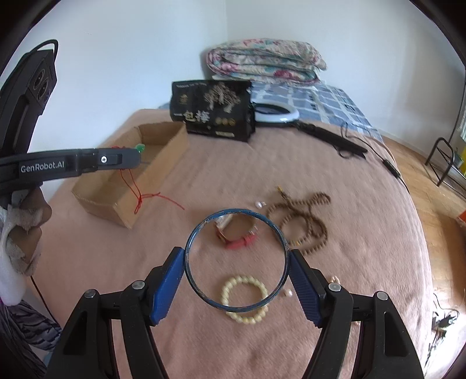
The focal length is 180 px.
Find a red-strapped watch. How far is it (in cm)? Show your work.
Location: (243, 242)
Endpoints: (216, 232), (256, 229)
Size in the image = √((256 − 216)² + (232 − 229)²) = 40 px
Real size ≈ 5.5 cm
Depth = focal length × real size ÷ size in the image = 180 × 5.5 ÷ 40 = 24.8 cm
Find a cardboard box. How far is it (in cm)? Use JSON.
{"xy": [102, 192], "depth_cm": 32.0}
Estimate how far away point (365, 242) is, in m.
0.230
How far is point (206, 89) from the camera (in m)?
0.377
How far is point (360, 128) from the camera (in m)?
0.536
